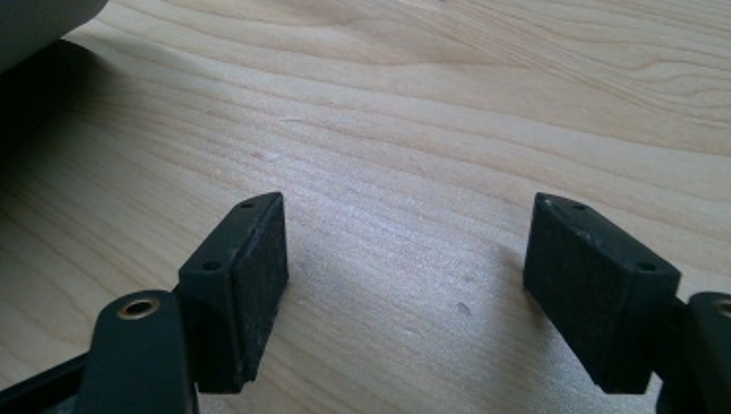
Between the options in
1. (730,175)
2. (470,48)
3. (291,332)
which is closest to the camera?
(291,332)

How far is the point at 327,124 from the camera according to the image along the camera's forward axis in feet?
0.44

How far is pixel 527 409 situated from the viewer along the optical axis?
0.302ft

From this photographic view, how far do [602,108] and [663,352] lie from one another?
0.312ft

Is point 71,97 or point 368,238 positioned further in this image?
point 71,97

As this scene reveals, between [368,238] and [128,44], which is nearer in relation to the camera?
[368,238]

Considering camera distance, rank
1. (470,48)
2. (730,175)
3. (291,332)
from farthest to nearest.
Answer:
1. (470,48)
2. (730,175)
3. (291,332)

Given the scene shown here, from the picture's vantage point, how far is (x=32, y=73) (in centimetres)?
14.6

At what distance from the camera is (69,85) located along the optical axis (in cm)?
14.3

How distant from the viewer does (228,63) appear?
0.15 m

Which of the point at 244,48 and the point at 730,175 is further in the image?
the point at 244,48

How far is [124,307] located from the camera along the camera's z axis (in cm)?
6.2

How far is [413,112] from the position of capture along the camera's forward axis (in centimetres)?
13.5

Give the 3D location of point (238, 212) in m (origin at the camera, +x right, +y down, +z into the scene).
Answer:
(-0.025, 0.001, 0.085)

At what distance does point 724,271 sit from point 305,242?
4.28 inches

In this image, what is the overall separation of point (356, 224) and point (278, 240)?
3.2 cm

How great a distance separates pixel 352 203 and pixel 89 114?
0.09 meters

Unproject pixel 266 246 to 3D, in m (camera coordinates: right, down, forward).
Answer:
(-0.018, 0.007, 0.080)

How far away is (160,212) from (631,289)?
0.367ft

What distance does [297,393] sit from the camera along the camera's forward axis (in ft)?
0.31

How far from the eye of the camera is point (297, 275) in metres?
0.11

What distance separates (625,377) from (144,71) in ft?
0.52

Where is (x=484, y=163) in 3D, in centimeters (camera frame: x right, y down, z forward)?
(3.5, -1.3, 12.5)
